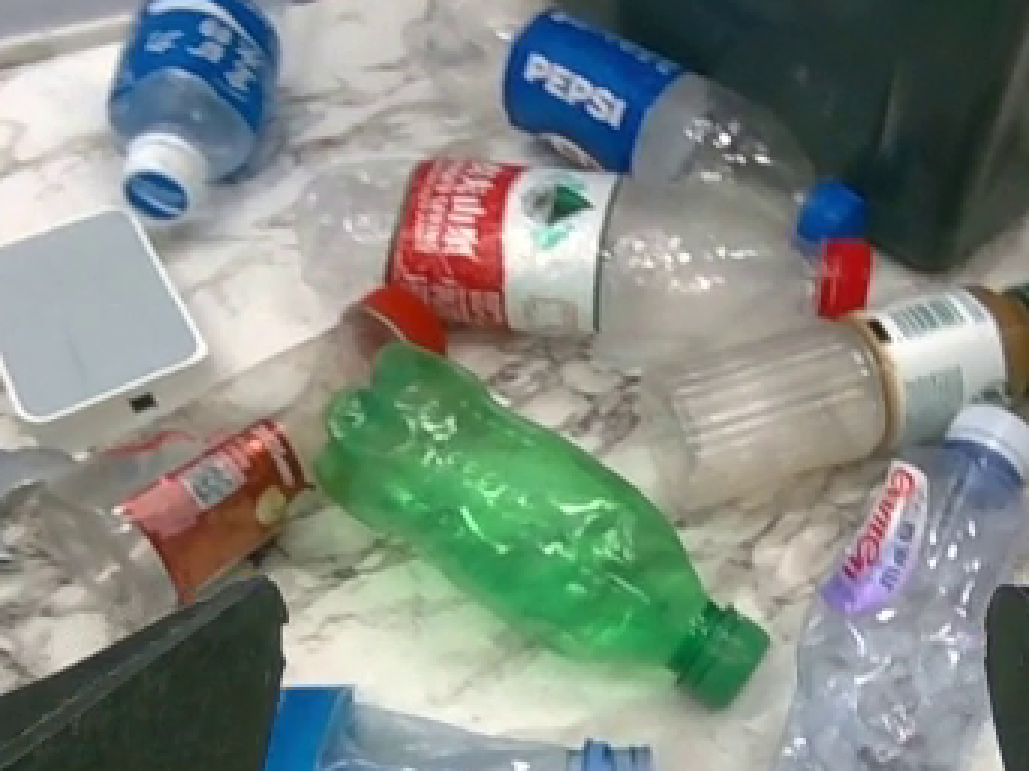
If the image were displayed upside down on a monitor, which of the red label located at (212, 510) or the blue label located at (579, 85) would a viewer see further up the screen?
a. the blue label
b. the red label
b
If you crop this photo from the bottom edge upward, is the blue label located at (579, 85) the last of the two to be cut away, compared with the red label located at (212, 510)?
a. yes
b. no
a
Viewed from the camera, which direction does the red label located at (212, 510) move if it trades places with the blue label located at (579, 85): left or right?
a. left
b. right
b
If the arm slides the red label located at (212, 510) to the right in the image, does that move it toward or away from the blue label located at (579, 85)?
a. toward
b. away from
a
